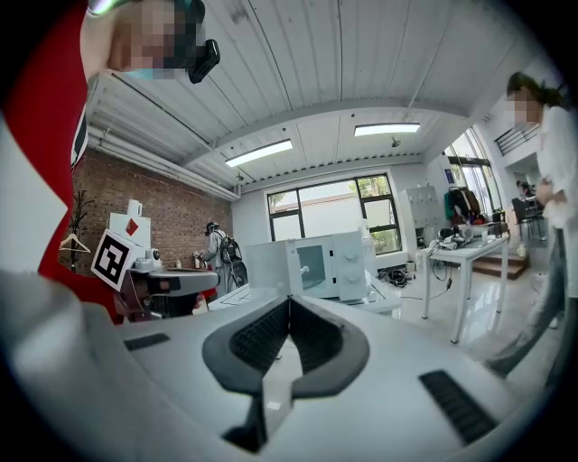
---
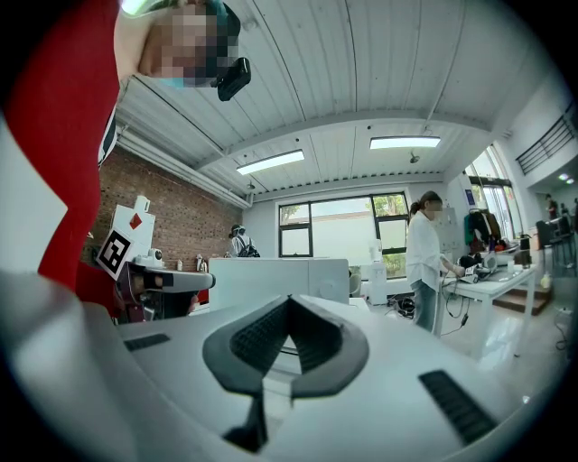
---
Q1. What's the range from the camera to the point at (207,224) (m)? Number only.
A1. 2.86

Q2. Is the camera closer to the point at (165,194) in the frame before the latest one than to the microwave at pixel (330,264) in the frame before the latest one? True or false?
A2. False.

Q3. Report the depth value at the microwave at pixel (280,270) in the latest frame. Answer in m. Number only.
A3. 0.34

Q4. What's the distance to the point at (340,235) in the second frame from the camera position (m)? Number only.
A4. 3.33

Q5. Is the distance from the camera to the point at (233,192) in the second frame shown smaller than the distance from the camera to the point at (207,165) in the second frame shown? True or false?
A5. False.

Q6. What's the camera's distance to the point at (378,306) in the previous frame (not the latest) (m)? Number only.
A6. 0.36

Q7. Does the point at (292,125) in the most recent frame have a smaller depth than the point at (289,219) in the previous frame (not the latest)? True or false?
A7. True.

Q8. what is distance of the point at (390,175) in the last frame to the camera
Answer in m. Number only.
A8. 2.81

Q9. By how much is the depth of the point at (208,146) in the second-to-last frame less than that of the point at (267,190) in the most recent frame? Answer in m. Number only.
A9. 1.85

